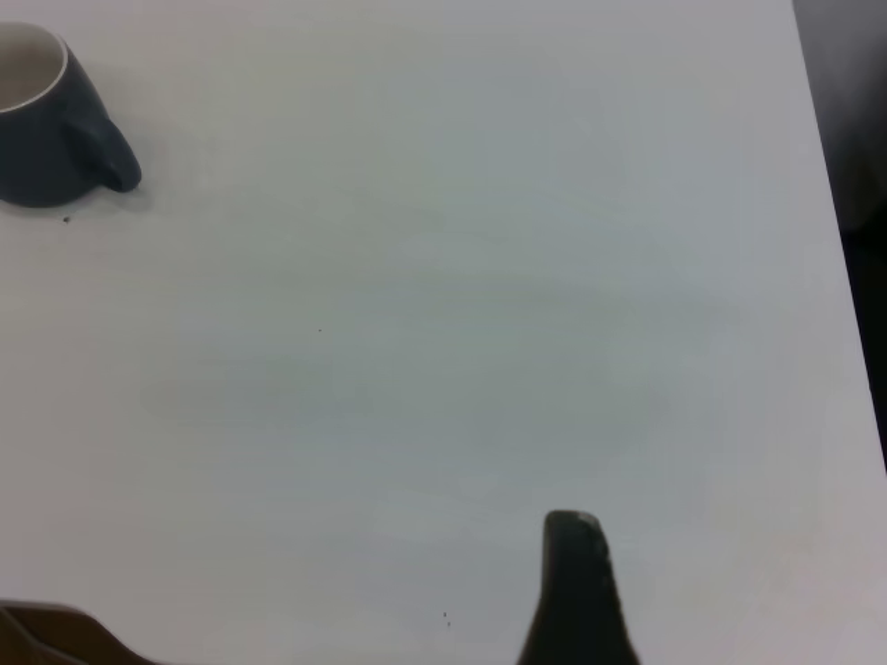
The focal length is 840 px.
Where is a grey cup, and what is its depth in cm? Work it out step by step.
Position in the image: (49, 117)
Edge pixels: (70, 49), (70, 202)
Span in pixels = 202 − 49 = 153 px
Real span ≈ 9.7 cm
Distance = focal length × real span ÷ span in pixels = 840 × 9.7 ÷ 153 = 53.3 cm
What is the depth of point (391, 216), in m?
0.560
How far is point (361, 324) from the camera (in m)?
0.521
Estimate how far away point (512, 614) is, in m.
0.444
